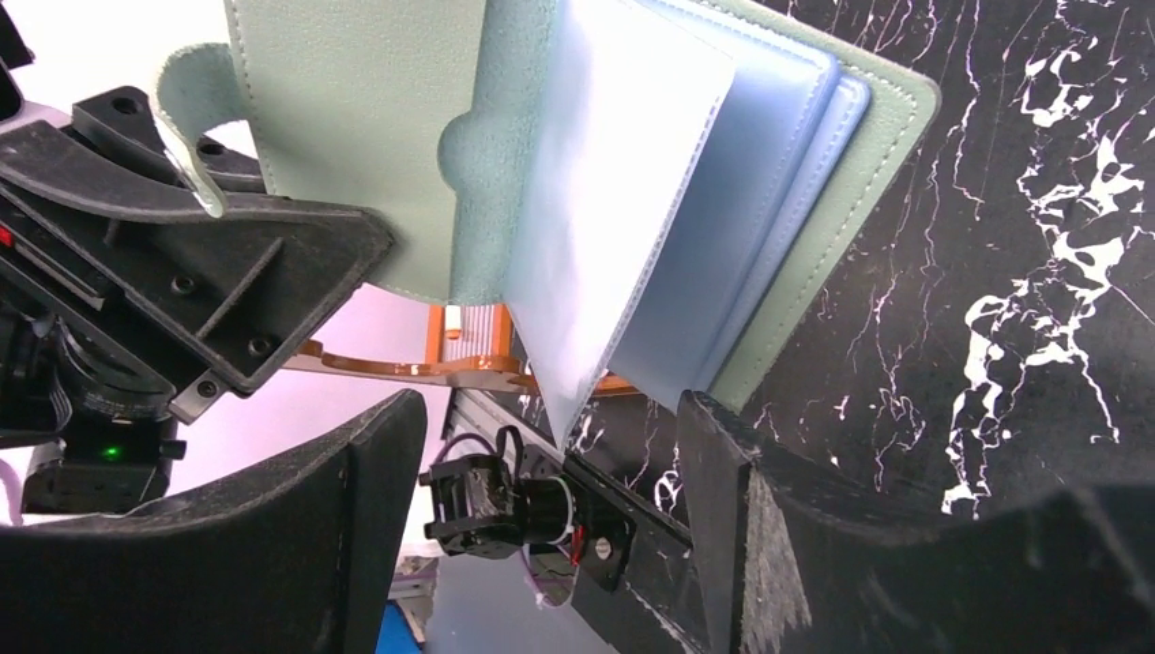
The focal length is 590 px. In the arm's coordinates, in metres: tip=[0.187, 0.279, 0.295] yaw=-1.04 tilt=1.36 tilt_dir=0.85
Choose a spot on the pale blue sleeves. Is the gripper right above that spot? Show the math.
Pale blue sleeves: at (640, 205)
Going straight down, the gripper lands at: (1007, 460)
Gap right in the picture ≈ 0.047 m, ignoring height (the point only appears left of the landing spot because of the viewpoint)
Gap up in the picture ≈ 0.030 m
Picture right, in the arm's axes = (cos(yaw), sin(yaw)) = (cos(-1.04), sin(-1.04)) = (0.506, -0.862)
Picture up, in the arm's axes = (-sin(yaw), cos(yaw)) = (0.862, 0.506)
Move = gap right × picture right + gap up × picture up = 0.047 × (0.506, -0.862) + 0.030 × (0.862, 0.506) = (0.050, -0.025) m
Target = tip + move = (0.187, 0.279) + (0.050, -0.025) = (0.237, 0.254) m
Length of the move = √(0.050² + (-0.025)²) = 0.056 m
Lined up (within 0.02 m)? 0.056 ≥ 0.02, so no
